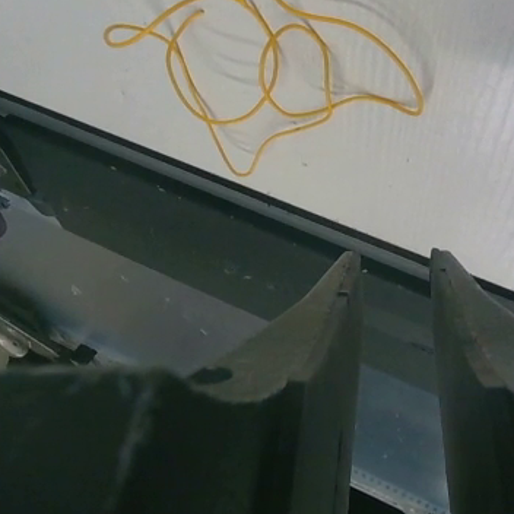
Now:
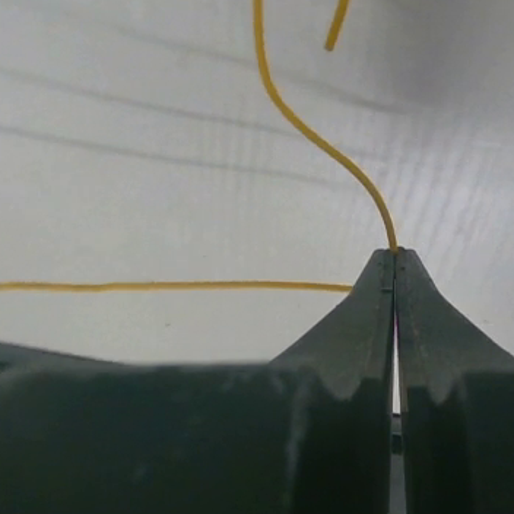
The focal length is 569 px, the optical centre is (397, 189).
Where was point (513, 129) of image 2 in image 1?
out of view
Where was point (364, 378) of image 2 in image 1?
on the gripper
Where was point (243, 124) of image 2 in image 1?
out of view
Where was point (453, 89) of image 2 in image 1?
out of view
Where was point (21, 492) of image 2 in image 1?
on the gripper
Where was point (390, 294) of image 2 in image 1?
on the gripper
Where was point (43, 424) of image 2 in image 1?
on the gripper
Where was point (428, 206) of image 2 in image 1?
out of view
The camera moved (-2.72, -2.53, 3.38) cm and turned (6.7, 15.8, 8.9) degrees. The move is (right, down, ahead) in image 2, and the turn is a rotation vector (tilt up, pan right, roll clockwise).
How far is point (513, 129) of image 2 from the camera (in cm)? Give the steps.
Match in image 1: out of view, so can't triangulate
Estimated depth ≈ 16.0 cm
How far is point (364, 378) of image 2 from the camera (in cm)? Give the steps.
Match in image 1: it moves with the camera, so can't triangulate
Estimated depth ≈ 6.9 cm
